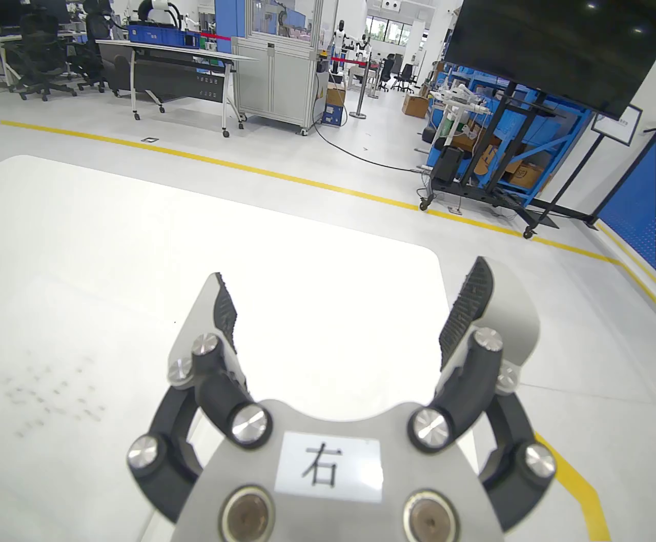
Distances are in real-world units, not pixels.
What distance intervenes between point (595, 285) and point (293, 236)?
7.904 ft

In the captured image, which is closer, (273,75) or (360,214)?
(360,214)

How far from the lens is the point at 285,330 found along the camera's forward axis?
1.077ft

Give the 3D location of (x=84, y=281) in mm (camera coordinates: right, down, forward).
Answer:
(-366, 35, 327)

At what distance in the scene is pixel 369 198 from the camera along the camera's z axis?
2101mm

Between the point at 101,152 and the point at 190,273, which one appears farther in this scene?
the point at 101,152

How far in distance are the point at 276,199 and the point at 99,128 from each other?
2.473 metres

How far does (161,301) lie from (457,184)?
247.8 cm

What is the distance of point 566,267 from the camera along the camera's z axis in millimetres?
1815

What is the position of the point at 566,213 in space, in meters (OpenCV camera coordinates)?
(2.598, -0.491, 2.579)

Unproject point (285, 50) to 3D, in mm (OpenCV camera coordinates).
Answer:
(-508, -2229, 2506)

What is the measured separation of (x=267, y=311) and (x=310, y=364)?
0.098 m

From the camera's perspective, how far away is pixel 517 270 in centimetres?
166.7

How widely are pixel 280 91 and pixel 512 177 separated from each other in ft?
8.861

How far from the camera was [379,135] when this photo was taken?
144.32 inches

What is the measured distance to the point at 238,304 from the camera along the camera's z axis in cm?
34.6

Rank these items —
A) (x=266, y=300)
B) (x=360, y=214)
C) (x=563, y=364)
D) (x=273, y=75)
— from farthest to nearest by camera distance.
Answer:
(x=273, y=75)
(x=360, y=214)
(x=563, y=364)
(x=266, y=300)

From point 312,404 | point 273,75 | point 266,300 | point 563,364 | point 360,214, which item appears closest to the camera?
point 312,404

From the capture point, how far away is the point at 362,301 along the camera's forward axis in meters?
0.385

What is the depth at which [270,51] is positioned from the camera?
7.995 feet

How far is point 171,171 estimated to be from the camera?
196.9 cm

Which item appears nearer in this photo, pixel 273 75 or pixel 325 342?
pixel 325 342

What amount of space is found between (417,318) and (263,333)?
0.759 ft
